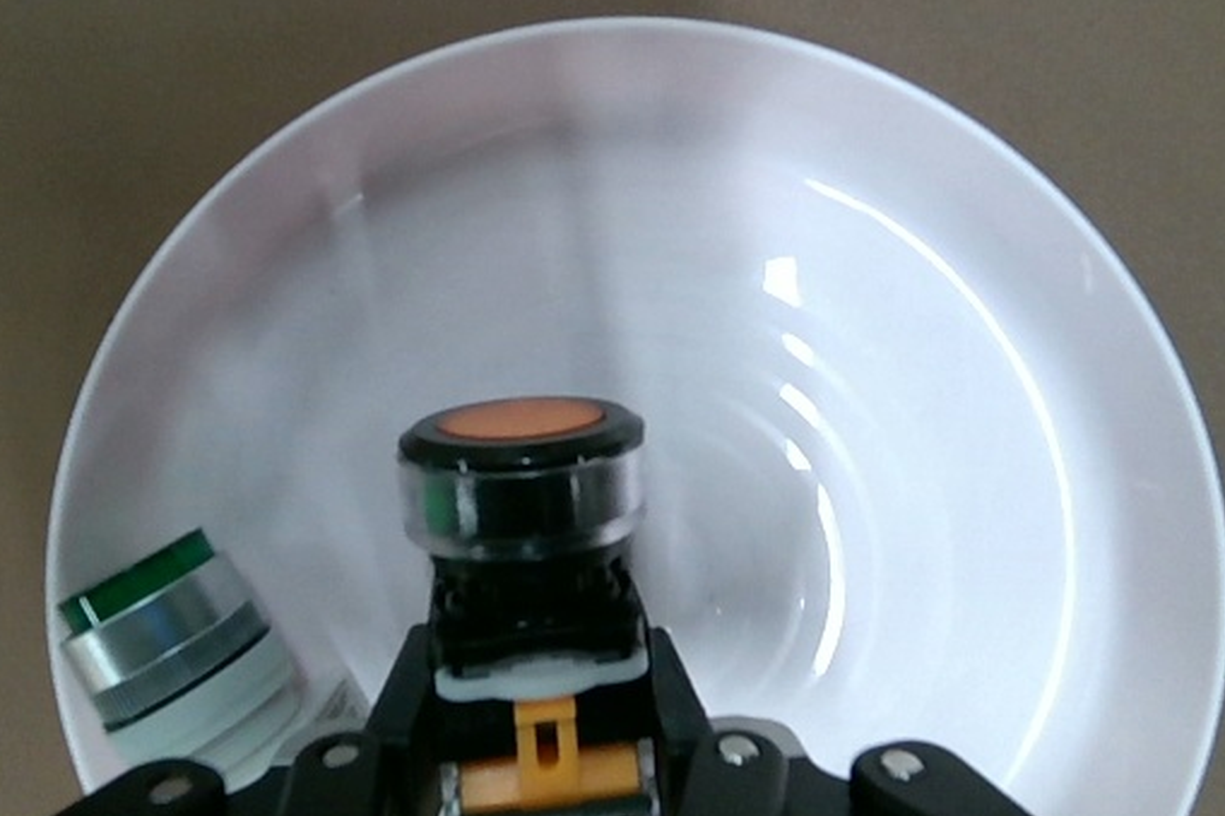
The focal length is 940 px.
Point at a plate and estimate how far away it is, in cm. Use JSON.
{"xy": [939, 511], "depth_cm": 15.5}
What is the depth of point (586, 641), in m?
0.12
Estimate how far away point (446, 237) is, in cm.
15.1
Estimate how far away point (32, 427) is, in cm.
16.4
